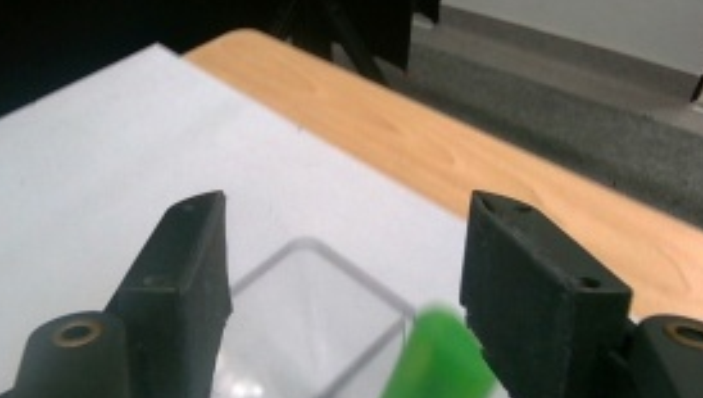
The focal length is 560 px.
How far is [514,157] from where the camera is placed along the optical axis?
1.283 ft

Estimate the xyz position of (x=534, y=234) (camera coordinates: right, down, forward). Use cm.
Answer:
(2.7, 0.5, 8.7)

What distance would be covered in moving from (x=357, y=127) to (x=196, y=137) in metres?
0.121

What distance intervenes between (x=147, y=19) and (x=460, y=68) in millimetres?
958

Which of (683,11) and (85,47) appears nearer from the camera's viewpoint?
(85,47)

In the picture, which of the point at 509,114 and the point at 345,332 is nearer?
the point at 345,332

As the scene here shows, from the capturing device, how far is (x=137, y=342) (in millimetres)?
69

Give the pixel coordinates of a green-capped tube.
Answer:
(427,394)

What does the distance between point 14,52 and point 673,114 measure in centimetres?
147.3

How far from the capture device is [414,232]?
322mm

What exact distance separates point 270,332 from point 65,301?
0.118 m

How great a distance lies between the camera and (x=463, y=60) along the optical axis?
170.6 centimetres

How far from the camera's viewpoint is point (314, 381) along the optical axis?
0.255 metres

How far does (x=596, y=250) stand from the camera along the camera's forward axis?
1.085ft

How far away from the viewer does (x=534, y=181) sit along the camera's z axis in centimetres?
37.5

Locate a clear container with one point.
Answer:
[332, 371]

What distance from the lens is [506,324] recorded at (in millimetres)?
89

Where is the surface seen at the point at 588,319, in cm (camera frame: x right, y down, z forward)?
(3.0, 1.5, 7.3)

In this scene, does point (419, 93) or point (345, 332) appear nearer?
point (345, 332)
